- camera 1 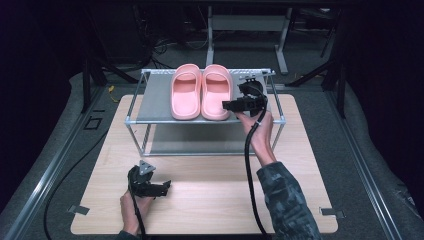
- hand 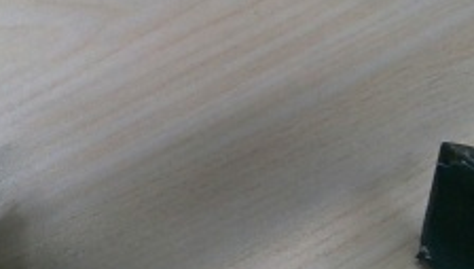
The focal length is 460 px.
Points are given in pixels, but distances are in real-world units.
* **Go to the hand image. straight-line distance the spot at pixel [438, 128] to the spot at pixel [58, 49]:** 10 centimeters
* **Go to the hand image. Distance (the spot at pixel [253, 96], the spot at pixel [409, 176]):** 4 centimeters
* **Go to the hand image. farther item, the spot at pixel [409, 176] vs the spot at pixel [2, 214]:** the spot at pixel [409, 176]
